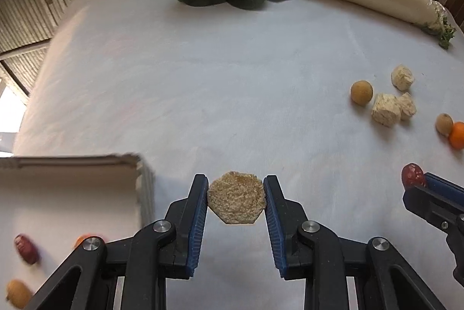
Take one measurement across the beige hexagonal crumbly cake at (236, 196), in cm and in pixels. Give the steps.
True size ≈ 2.5 cm
Edge pixels: (236, 171), (236, 224)
Size in pixels = 224 - 171 = 53 px
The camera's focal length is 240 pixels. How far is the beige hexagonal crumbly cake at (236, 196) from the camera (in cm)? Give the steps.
Distance = focal length * true size / size in pixels = 240 * 2.5 / 53 = 11.3 cm
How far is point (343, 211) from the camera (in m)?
0.162
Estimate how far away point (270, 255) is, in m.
0.146
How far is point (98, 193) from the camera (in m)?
0.158
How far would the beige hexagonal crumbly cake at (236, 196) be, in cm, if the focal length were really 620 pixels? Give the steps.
Distance = focal length * true size / size in pixels = 620 * 2.5 / 53 = 29.2 cm
